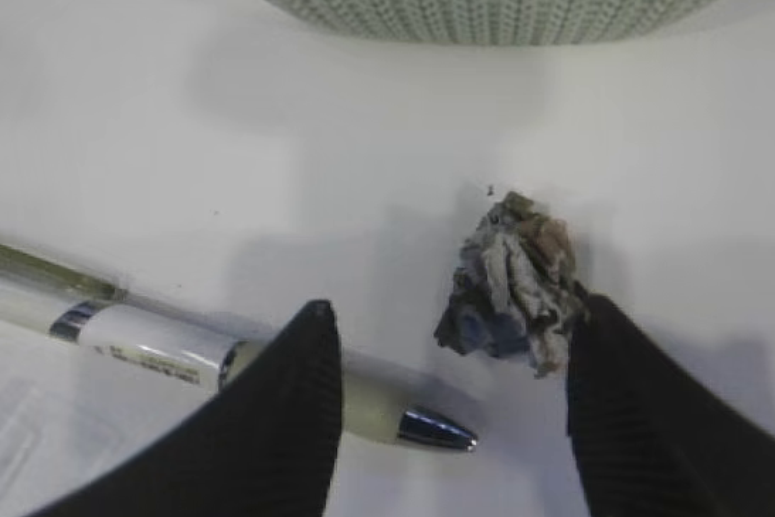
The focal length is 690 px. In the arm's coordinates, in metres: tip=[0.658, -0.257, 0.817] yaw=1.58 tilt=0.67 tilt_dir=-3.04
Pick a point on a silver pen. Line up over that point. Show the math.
Silver pen: at (48, 298)
Going straight down, the gripper lands at: (455, 320)
Error right in the picture ≈ -0.091 m
Error up in the picture ≈ 0.006 m
Picture right, in the arm's axes = (cos(yaw), sin(yaw)) = (cos(1.58), sin(1.58)) = (-0.009, 1.000)
Picture up, in the arm's axes = (-sin(yaw), cos(yaw)) = (-1.000, -0.009)
Move = error right × picture right + error up × picture up = -0.091 × (-0.009, 1.000) + 0.006 × (-1.000, -0.009) = (-0.005, -0.091) m
Target = tip + move = (0.658, -0.257) + (-0.005, -0.091) = (0.653, -0.348) m
Length of the move = √((-0.005)² + (-0.091)²) = 0.091 m
Lined up before moving (within 0.02 m)? 0.091 ≥ 0.02, so no
